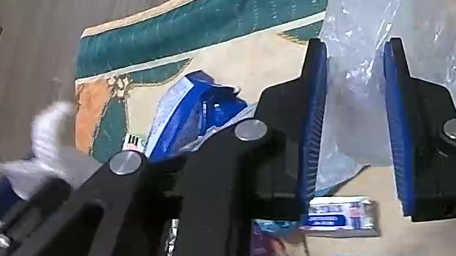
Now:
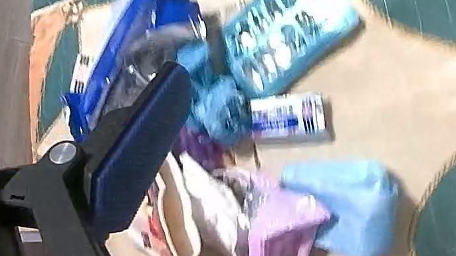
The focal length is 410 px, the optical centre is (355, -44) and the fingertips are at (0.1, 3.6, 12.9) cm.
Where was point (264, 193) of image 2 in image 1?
out of view
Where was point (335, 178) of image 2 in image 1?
out of view
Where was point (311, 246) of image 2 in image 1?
out of view
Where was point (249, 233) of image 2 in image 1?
out of view
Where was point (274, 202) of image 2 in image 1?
out of view
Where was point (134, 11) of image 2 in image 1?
[185, 111]
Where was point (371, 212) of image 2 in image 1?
out of view
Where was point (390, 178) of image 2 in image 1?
out of view
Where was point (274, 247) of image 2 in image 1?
out of view
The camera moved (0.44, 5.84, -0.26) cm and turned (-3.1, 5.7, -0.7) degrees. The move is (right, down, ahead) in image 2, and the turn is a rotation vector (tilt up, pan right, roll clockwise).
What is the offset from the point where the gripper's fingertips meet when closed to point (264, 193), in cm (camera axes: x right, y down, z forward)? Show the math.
Same point in image 1: out of view, so can't triangulate
Depth by eye ≈ 20.9 cm
Right of the camera ≈ -5.3 cm
Down from the camera ≈ 14.1 cm
Offset = (right, down, depth) - fingertips = (-5.3, 14.1, 20.9) - (0.1, 3.6, 12.9) = (-5.4, 10.5, 8.0) cm
Is that point where the fingertips would close? no
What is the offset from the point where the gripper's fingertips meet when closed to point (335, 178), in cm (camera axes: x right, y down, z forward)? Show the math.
Same point in image 1: out of view, so can't triangulate
Depth by eye ≈ 20.5 cm
Right of the camera ≈ -1.1 cm
Down from the camera ≈ 12.5 cm
Offset = (right, down, depth) - fingertips = (-1.1, 12.5, 20.5) - (0.1, 3.6, 12.9) = (-1.2, 8.9, 7.6) cm
Is that point where the fingertips would close? no
